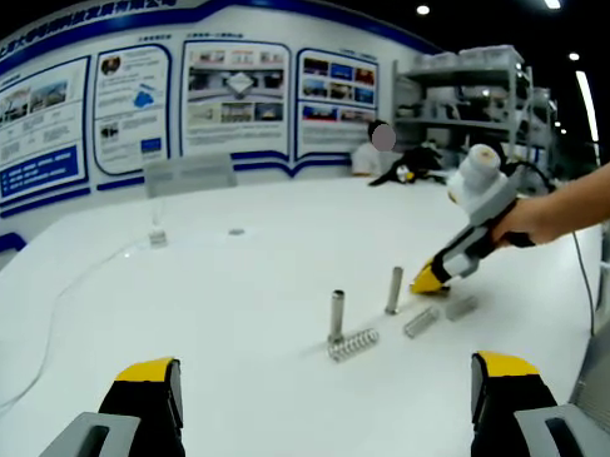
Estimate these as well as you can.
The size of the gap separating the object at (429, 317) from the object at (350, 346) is 3.0 centimeters.
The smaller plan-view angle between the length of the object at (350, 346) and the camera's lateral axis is 27 deg.
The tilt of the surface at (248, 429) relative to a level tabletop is 0 deg.
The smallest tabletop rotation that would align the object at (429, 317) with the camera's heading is 57 deg.
